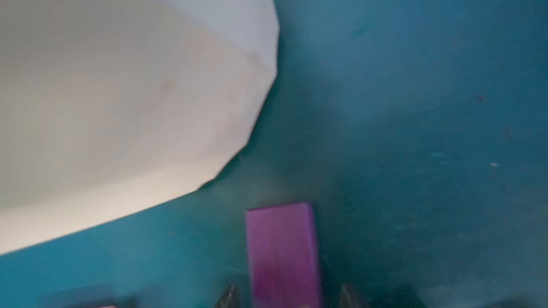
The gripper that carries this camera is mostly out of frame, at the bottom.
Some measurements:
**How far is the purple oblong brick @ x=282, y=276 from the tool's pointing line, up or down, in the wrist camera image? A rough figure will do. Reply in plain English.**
In the gripper's frame, the purple oblong brick @ x=282, y=276 sits relative to its pointing line, up or down, at 7 mm up.

